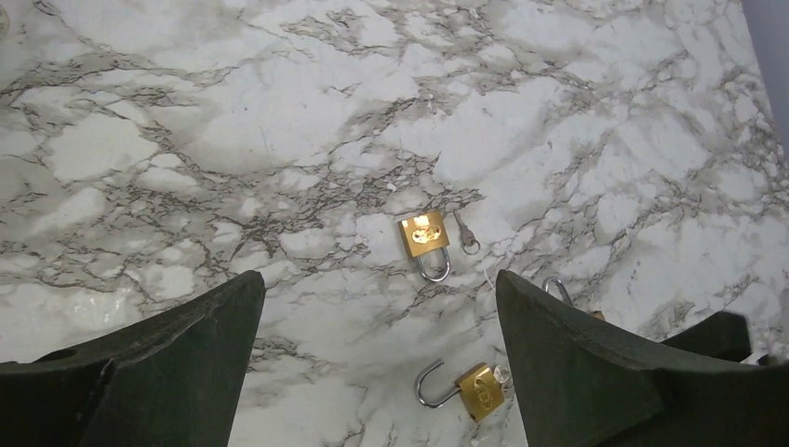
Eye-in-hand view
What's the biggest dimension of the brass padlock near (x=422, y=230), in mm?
58 millimeters

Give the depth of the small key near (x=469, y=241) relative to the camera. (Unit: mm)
356 millimeters

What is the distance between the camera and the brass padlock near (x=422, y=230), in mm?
327 millimeters

